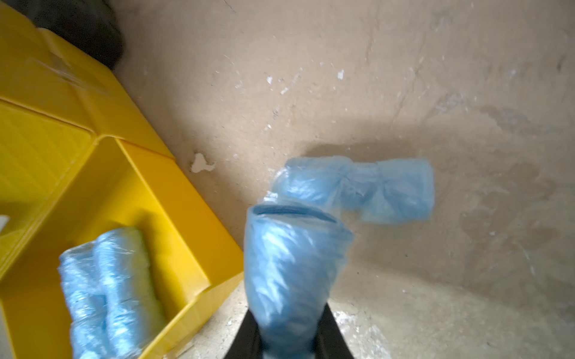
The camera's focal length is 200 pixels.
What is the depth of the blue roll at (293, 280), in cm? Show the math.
Actual size ≈ 3.4 cm
Edges: (244, 274), (332, 286)
Size in pixels = √((332 − 244)² + (286 − 274)²) = 89 px
Distance from the camera = focal length × actual size / size in pixels = 200 × 3.4 / 89 = 7.6 cm
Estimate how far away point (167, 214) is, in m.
0.141
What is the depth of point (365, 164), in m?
0.139
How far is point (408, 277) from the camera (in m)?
0.142
